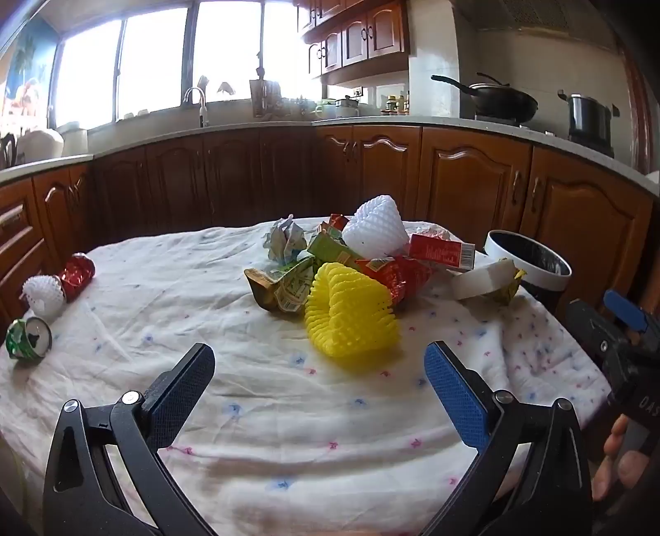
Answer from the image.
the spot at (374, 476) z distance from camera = 0.12 m.
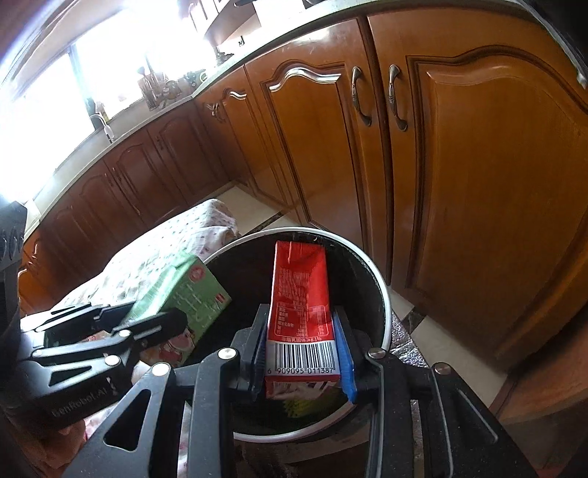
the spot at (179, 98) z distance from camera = 1.28 m.
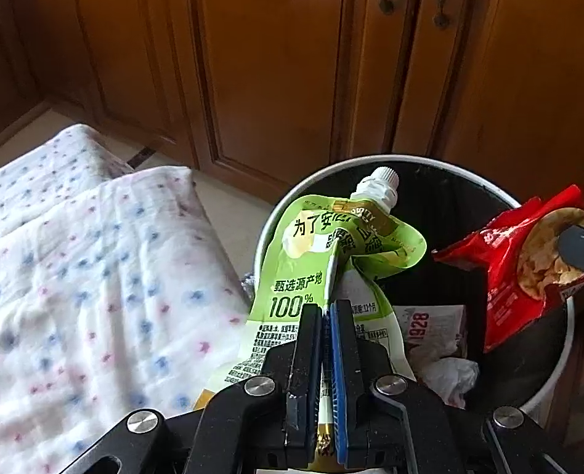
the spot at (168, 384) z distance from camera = 0.19 m.
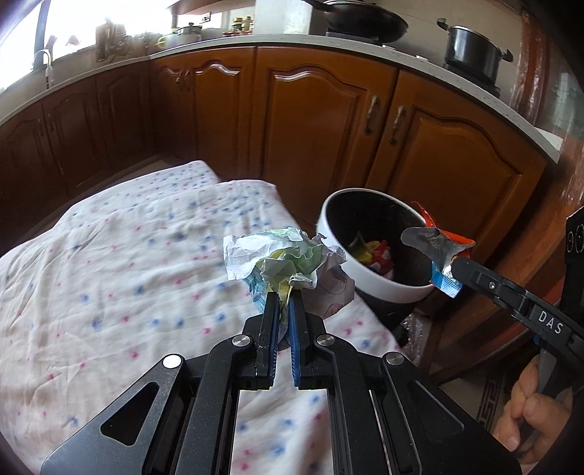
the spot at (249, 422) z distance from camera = 0.14 m.
